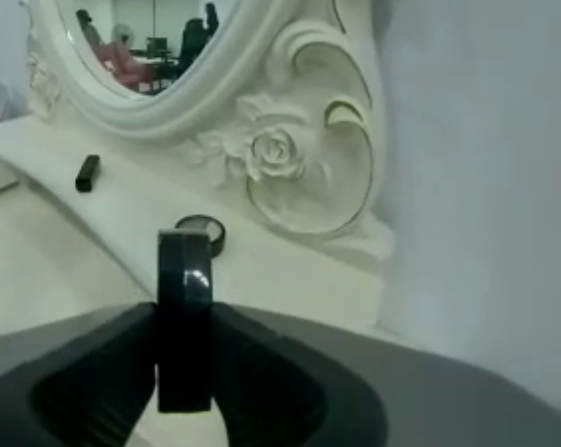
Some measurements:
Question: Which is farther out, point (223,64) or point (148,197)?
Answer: point (148,197)

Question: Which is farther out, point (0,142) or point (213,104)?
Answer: point (0,142)

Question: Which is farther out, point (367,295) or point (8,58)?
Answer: point (8,58)

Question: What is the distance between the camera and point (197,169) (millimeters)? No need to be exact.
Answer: approx. 334 mm

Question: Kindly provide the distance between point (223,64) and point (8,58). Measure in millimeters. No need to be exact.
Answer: approx. 908 mm

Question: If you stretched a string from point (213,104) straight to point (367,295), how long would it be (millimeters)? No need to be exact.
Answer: approx. 227 mm

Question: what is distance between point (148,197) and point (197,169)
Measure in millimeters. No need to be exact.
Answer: approx. 69 mm

